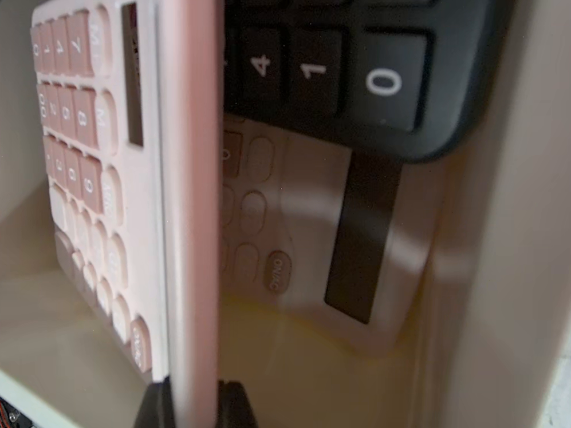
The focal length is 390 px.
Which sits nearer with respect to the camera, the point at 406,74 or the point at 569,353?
the point at 406,74

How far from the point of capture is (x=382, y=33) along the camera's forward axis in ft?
0.294

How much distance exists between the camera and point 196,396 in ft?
0.250

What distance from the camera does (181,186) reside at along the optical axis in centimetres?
6.9

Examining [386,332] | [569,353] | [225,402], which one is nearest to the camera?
[225,402]

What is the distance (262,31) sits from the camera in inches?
4.35

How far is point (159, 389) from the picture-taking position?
0.087 metres

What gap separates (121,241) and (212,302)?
0.060m

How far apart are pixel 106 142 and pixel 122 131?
0.014m

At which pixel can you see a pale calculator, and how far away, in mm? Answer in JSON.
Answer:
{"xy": [301, 224], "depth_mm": 166}

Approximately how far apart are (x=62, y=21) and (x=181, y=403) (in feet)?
0.414

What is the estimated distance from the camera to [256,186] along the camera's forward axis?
164 mm

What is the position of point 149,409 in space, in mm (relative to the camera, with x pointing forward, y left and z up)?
(80, 30, -39)

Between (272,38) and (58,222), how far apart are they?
0.133 metres

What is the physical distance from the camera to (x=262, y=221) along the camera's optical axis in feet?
0.552

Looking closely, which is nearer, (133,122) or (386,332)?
(133,122)

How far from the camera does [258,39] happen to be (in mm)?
112

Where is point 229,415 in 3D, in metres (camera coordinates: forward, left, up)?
(0.081, 0.012, -0.038)
